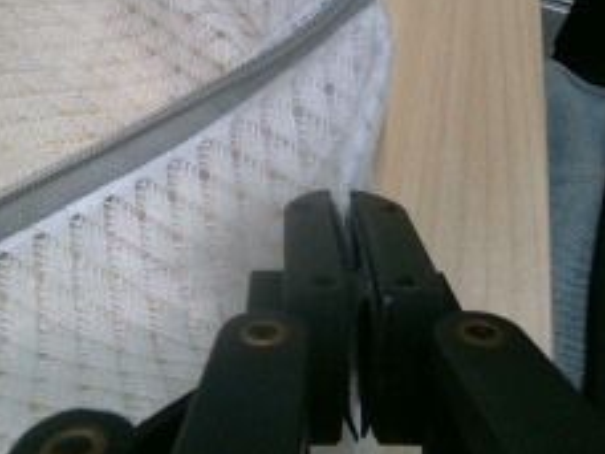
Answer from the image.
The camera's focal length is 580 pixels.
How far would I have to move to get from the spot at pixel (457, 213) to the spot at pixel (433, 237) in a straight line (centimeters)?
0.8 cm.

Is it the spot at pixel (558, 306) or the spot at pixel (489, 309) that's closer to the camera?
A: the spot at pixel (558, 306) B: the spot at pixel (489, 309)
B: the spot at pixel (489, 309)

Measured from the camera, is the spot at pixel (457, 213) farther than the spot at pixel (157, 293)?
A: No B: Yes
B: Yes

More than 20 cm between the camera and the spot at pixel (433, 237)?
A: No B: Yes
A: No

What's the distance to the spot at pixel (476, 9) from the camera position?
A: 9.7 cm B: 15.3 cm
B: 15.3 cm

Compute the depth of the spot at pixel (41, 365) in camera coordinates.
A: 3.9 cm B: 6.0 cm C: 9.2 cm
C: 9.2 cm

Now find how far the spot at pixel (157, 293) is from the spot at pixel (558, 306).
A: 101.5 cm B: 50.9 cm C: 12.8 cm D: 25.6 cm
C: 12.8 cm

